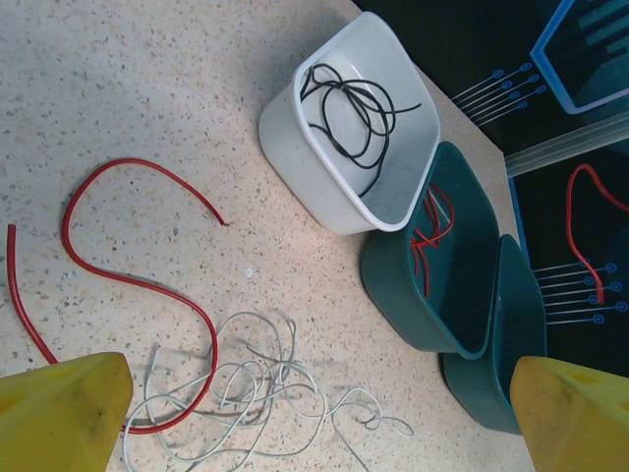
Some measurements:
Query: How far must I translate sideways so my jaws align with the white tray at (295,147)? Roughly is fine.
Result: 2 centimeters to the left, more or less.
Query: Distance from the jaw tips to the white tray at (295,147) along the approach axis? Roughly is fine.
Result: Roughly 23 centimeters ahead of the tips.
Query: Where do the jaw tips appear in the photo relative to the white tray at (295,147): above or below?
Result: In the photo, the jaw tips are below the white tray at (295,147).
